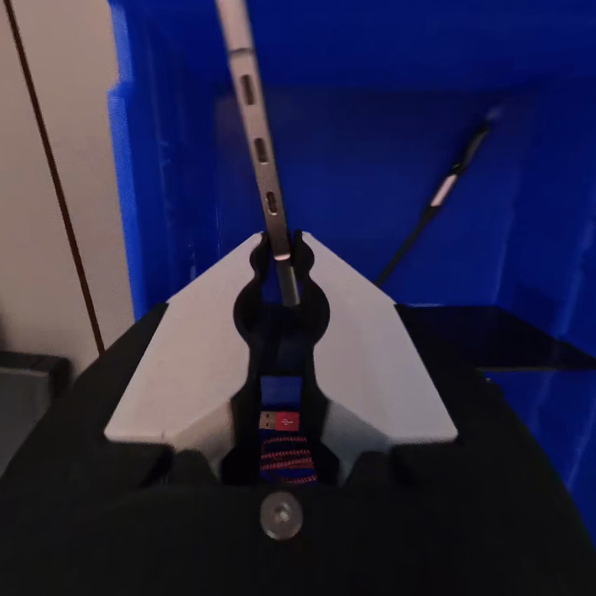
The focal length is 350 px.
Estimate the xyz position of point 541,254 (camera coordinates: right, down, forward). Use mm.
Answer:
(138, -26, 203)

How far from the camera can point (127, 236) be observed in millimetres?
111

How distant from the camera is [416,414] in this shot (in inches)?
2.74

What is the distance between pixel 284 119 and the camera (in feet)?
0.622

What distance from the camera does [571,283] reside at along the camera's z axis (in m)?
0.187

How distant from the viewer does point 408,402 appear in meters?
0.072

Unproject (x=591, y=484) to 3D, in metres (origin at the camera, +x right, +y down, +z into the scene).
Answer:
(0.145, 0.091, 0.188)

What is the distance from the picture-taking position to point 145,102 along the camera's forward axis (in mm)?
108

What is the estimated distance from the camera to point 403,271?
8.97 inches

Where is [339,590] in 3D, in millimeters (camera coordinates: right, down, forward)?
(5, 35, 46)

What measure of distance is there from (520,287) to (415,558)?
8.39 inches

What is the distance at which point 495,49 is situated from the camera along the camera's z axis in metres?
0.138

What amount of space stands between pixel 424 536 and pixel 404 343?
41mm

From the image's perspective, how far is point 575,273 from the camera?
184mm
